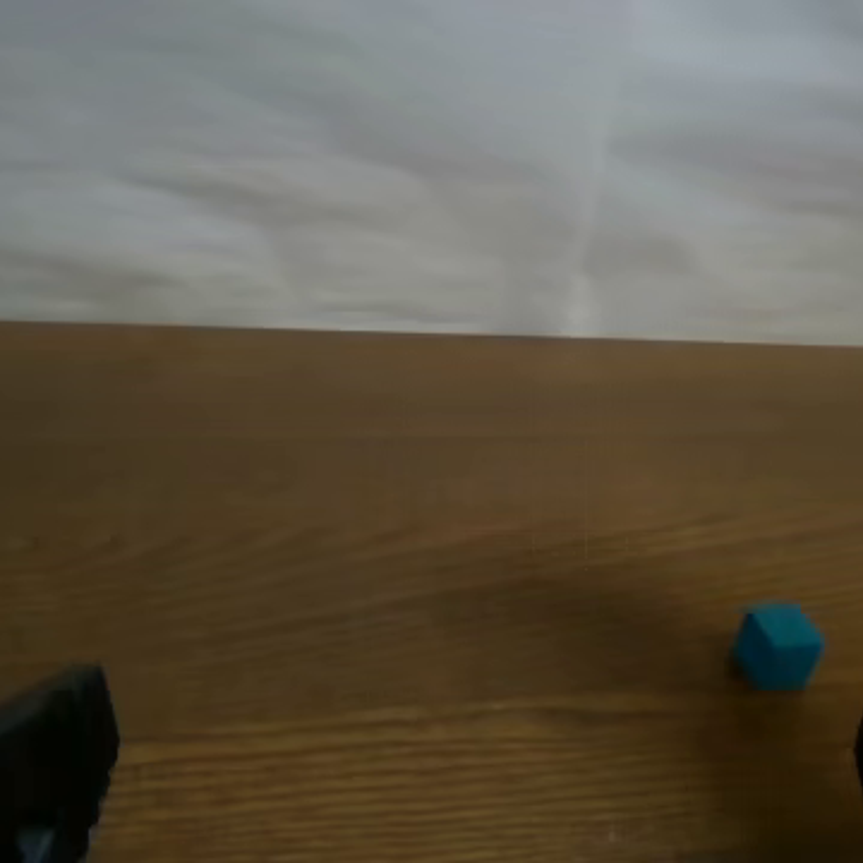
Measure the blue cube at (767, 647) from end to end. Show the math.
True size ≈ 3.8 cm
Endpoints: (734, 647), (821, 647)
Size in the image = 821 - 734 = 87 px
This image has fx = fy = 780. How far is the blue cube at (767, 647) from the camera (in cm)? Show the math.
Distance from the camera = focal length · true size / size in the image = 780 · 3.8 / 87 = 34.1 cm
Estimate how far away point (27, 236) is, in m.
0.554
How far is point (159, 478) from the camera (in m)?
0.429
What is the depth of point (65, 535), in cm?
38.0
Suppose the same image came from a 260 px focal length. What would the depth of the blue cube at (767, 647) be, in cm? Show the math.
Distance from the camera = focal length · true size / size in the image = 260 · 3.8 / 87 = 11.4 cm
